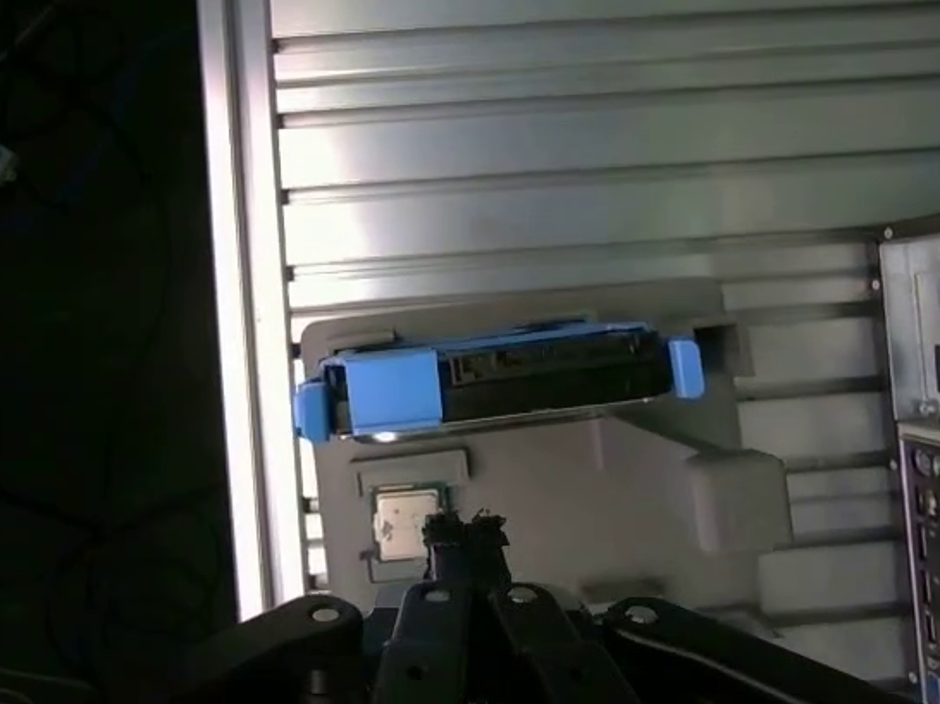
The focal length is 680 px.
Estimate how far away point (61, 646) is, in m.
1.105
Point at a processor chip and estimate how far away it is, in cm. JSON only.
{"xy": [401, 510], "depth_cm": 32.6}
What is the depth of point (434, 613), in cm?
10.5
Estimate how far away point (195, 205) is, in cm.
112.3
